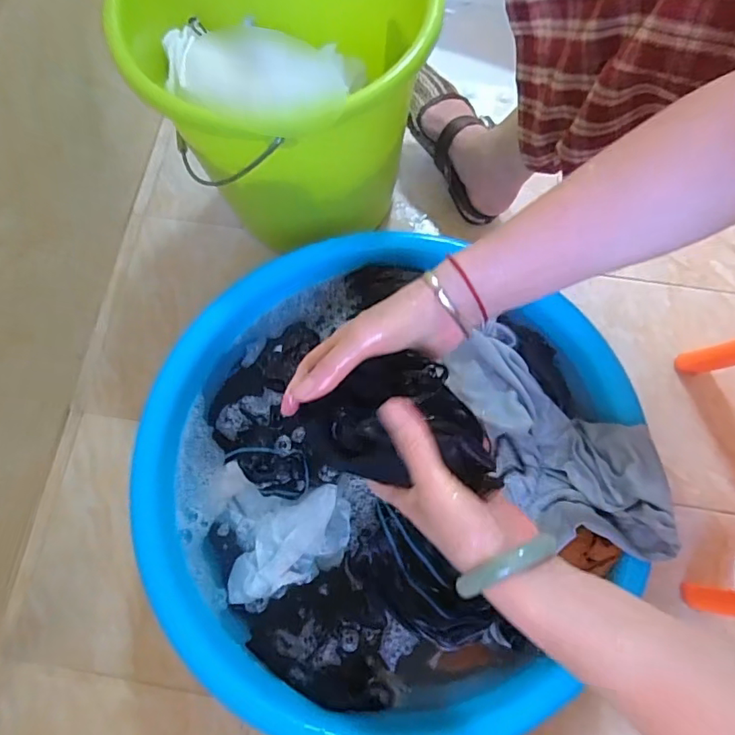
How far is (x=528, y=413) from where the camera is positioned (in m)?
0.518

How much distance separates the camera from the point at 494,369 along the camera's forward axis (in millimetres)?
532

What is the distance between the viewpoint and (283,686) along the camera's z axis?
1.594 ft

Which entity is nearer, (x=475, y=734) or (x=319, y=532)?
(x=475, y=734)

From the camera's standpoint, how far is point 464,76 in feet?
3.320

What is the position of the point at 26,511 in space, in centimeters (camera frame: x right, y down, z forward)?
(-38.9, 16.5, 61.6)

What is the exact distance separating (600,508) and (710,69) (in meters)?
0.365

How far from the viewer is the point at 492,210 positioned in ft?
2.393

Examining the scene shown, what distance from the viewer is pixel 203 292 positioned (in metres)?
0.758

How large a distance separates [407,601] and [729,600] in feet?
1.184

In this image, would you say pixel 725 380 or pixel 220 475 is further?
pixel 725 380

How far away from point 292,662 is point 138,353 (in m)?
0.452

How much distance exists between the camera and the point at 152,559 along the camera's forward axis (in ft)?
1.672

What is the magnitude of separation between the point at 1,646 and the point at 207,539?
32.5cm

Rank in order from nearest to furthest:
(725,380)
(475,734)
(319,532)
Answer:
1. (475,734)
2. (319,532)
3. (725,380)

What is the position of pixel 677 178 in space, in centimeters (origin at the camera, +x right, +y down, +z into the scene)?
(17.7, -10.8, 30.1)

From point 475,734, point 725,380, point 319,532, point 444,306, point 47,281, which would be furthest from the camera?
point 725,380

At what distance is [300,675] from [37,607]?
1.211 feet

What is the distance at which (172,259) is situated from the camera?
30.30 inches

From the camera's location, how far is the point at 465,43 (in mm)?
979

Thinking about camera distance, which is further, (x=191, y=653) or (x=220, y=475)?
(x=220, y=475)

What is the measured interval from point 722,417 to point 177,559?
2.223 ft

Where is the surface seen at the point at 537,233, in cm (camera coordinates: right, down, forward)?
(10.9, -8.6, 34.0)
